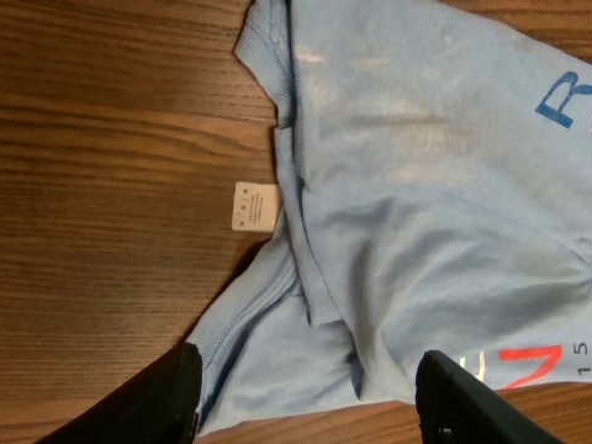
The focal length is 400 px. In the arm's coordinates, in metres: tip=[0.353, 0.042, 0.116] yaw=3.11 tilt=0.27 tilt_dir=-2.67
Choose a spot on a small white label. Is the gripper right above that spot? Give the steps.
Small white label: at (257, 196)
Going straight down, the gripper lands at: (255, 213)
Gap right in the image ≈ 0.002 m
Gap up in the image ≈ 0.008 m
Image right, in the arm's axes = (cos(yaw), sin(yaw)) = (cos(3.11), sin(3.11)) = (-1.000, 0.032)
Image up, in the arm's axes = (-sin(yaw), cos(yaw)) = (-0.032, -1.000)
Move = gap right × image right + gap up × image up = 0.002 × (-1.000, 0.032) + 0.008 × (-0.032, -1.000) = (-0.002, -0.008) m
Goal = tip + move = (0.353, 0.042) + (-0.002, -0.008) = (0.351, 0.034) m
Distance to move = √((-0.002)² + (-0.008)²) = 0.008 m
Lined up (within 0.02 m)? 0.008 < 0.02, so yes
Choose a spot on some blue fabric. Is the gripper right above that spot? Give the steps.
Blue fabric: at (490, 238)
Going straight down, the gripper lands at: (255, 213)
Gap right in the image ≈ 0.146 m
Gap up in the image ≈ -0.027 m
Image right, in the arm's axes = (cos(yaw), sin(yaw)) = (cos(3.11), sin(3.11)) = (-1.000, 0.032)
Image up, in the arm's axes = (-sin(yaw), cos(yaw)) = (-0.032, -1.000)
Move = gap right × image right + gap up × image up = 0.146 × (-1.000, 0.032) + (-0.027) × (-0.032, -1.000) = (-0.145, 0.032) m
Goal = tip + move = (0.353, 0.042) + (-0.145, 0.032) = (0.208, 0.074) m
Distance to move = √((-0.145)² + 0.032²) = 0.148 m
Lined up (within 0.02 m)? 0.148 ≥ 0.02, so no
